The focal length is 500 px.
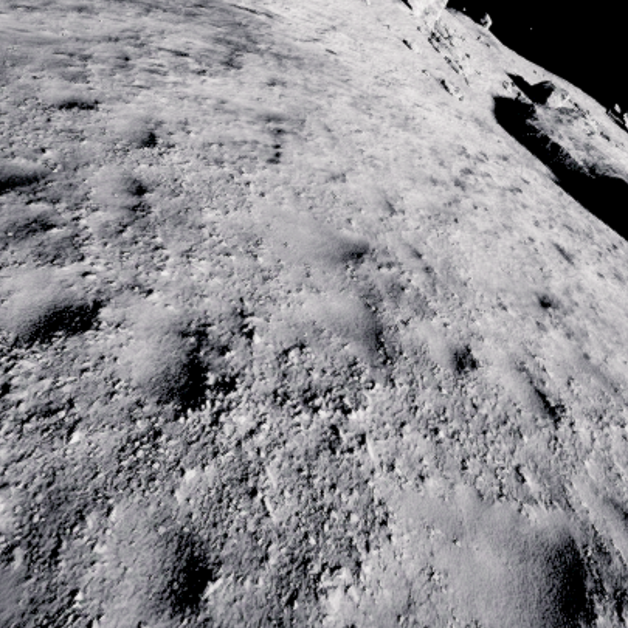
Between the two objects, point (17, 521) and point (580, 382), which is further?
point (580, 382)

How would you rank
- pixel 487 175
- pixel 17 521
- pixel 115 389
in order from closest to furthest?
pixel 17 521, pixel 115 389, pixel 487 175

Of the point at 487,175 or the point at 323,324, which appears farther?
the point at 487,175

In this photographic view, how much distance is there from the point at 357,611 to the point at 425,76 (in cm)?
2997

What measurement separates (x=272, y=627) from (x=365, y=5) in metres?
34.7

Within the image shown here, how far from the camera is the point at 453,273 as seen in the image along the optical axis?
7625 mm

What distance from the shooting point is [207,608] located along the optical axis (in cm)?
254

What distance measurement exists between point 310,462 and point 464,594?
1250mm

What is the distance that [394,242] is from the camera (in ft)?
24.5

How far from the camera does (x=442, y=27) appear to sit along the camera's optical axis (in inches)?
1481

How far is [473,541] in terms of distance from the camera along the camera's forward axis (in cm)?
372

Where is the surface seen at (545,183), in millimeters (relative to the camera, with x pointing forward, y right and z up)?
(24918, 11219, 6446)

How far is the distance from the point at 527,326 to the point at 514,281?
1642mm

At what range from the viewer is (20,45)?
6832 mm

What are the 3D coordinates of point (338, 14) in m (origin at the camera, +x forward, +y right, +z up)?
(25.36, 1.24, 15.63)

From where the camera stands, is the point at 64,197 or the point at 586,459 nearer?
the point at 64,197

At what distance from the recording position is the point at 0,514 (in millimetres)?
2469

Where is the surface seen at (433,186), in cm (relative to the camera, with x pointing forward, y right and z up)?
(1114, 262, 286)

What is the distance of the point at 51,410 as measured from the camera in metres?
3.01

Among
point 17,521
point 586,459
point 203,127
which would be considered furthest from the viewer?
point 203,127

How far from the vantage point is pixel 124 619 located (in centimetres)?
234

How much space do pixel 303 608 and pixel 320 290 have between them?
3.28 m

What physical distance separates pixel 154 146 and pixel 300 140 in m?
3.38
